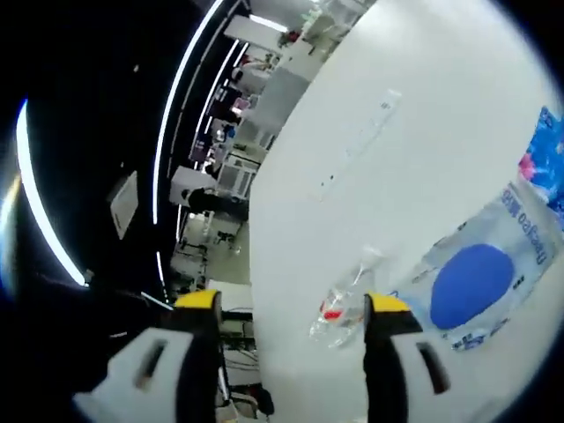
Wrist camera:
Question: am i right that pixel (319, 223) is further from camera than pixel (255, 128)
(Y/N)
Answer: N

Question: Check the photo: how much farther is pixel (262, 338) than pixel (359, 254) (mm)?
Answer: 202 mm

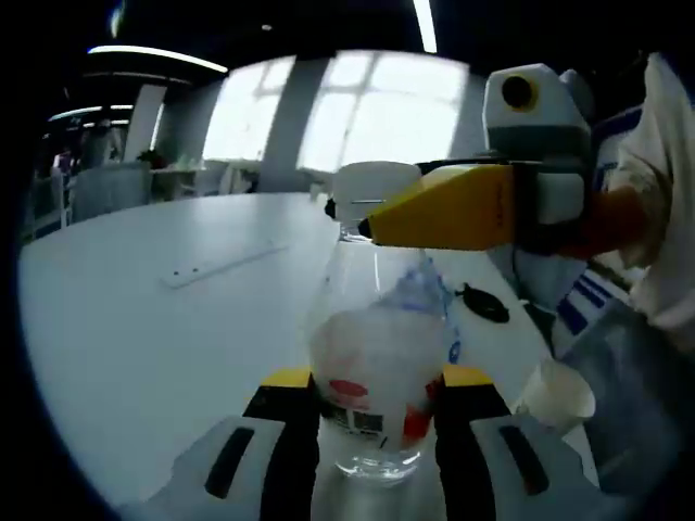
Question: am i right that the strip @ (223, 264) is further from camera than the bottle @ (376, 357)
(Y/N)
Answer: Y

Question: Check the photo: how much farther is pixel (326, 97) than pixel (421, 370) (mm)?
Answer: 2196 mm

